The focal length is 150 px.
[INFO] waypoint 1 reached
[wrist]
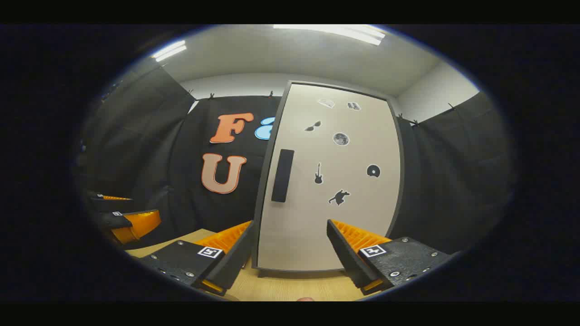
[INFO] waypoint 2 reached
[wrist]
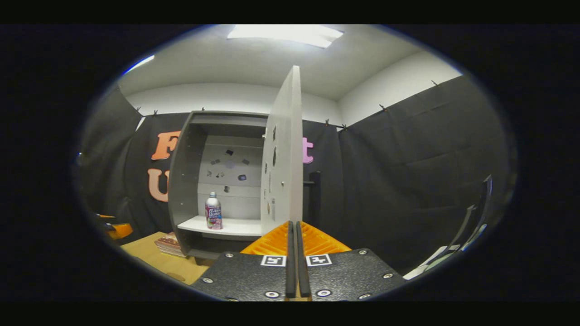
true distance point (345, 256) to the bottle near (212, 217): 0.605 meters
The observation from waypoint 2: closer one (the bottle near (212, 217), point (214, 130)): The bottle near (212, 217)
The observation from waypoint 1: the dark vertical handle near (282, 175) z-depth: 0.333 meters
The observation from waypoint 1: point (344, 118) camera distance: 0.393 meters
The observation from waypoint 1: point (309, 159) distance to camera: 0.361 meters
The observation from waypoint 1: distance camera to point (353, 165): 0.357 meters
